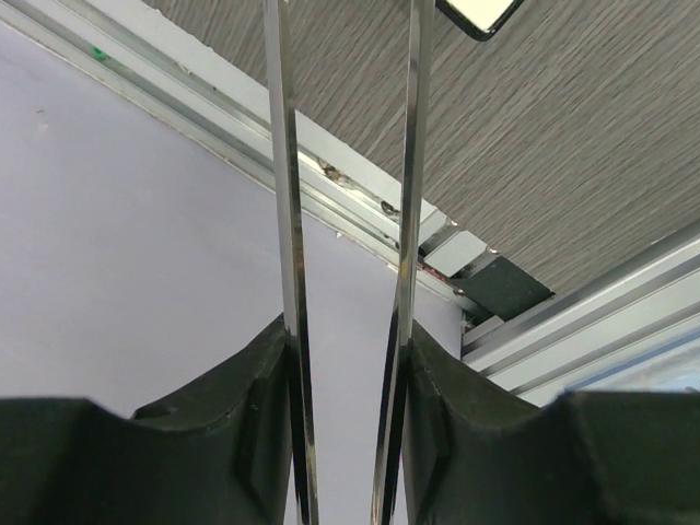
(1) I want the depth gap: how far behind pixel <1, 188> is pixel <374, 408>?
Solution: 6.4 cm.
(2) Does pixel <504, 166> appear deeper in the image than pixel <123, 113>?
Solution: No.
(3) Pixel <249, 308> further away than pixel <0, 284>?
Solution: Yes.
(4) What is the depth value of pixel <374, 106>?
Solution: 20.1 cm.
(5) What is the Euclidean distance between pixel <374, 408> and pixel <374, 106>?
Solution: 16.1 cm.
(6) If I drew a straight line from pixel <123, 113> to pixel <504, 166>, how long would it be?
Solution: 19.9 cm.
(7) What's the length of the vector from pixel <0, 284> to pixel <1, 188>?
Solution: 4.7 cm.
